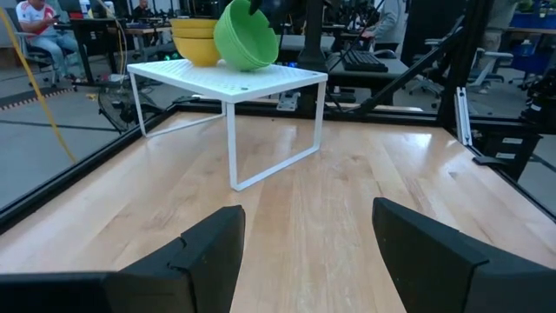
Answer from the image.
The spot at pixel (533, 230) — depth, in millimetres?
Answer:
378
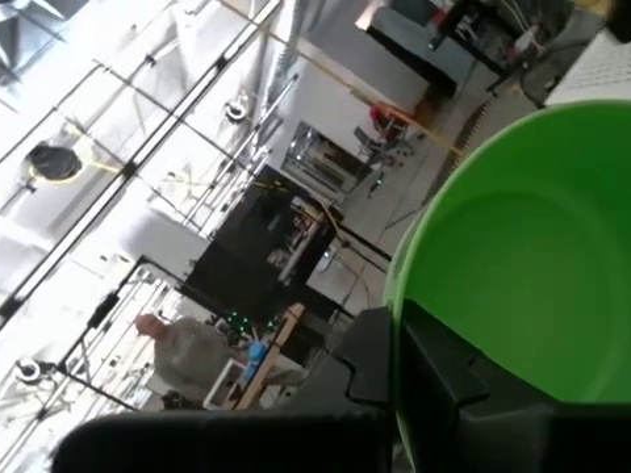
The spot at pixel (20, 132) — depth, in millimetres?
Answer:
3046
